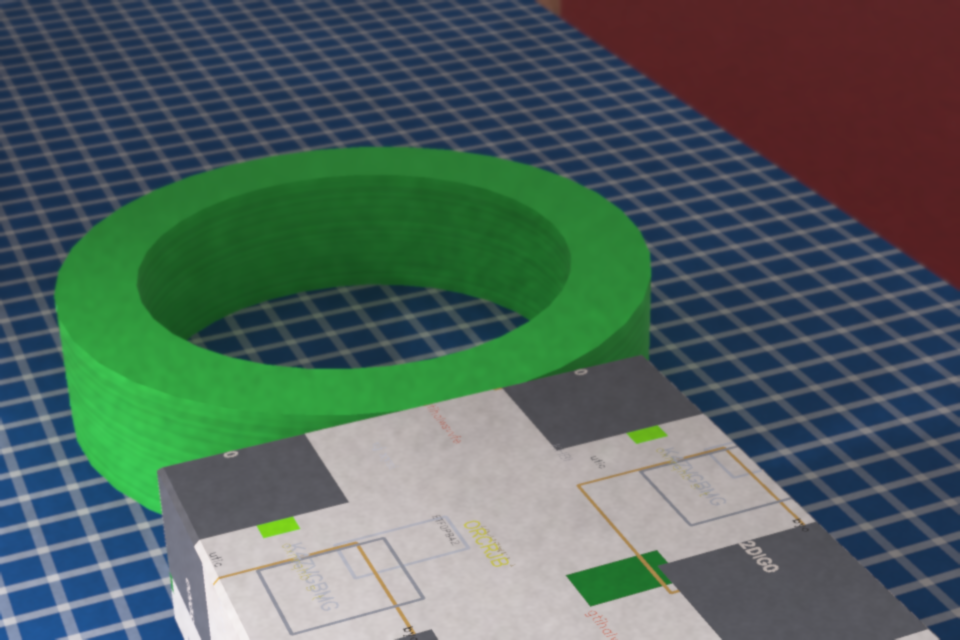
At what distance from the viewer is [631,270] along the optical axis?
0.310m

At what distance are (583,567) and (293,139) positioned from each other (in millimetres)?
220

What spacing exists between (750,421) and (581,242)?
44mm

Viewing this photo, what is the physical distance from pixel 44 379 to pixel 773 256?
5.80 inches

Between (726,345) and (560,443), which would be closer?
(560,443)

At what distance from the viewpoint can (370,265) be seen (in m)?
0.358

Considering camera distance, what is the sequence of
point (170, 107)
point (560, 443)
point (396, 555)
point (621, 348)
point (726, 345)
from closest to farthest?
point (396, 555) → point (560, 443) → point (621, 348) → point (726, 345) → point (170, 107)

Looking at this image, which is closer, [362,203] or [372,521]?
[372,521]

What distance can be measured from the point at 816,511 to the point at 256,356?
11.0 cm

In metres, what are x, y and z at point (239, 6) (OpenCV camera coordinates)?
(-0.069, -0.090, 0.517)

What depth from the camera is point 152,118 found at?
0.442 m

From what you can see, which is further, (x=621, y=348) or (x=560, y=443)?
(x=621, y=348)

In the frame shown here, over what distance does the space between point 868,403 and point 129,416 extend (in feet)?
0.420

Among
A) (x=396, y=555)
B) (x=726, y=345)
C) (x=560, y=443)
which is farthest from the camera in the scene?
(x=726, y=345)

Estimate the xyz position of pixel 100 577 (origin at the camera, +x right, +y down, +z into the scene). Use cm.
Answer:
(-5.8, 4.0, 27.6)

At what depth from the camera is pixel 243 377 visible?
0.281 m

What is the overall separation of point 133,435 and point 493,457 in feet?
0.218

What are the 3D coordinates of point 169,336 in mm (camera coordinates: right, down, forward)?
(-51, 3, 293)

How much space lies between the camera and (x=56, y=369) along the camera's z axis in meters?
0.333

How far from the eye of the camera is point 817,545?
232 mm

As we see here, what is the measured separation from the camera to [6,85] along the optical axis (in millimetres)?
464

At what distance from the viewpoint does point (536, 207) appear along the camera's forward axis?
334 millimetres

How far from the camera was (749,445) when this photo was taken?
12.00 inches
